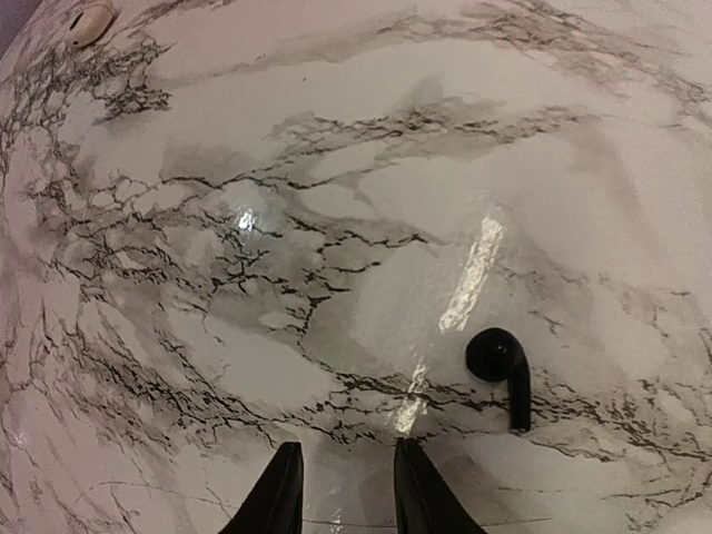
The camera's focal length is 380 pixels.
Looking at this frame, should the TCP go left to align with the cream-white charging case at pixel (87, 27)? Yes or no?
yes
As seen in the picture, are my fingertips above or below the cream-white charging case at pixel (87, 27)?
below
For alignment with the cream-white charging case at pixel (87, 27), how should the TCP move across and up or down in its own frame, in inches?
left: 8 inches, up: 7 inches
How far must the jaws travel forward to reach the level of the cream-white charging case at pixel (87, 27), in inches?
9 inches
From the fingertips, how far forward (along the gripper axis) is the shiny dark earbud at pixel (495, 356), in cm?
2 centimeters
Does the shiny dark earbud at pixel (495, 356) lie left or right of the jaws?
right
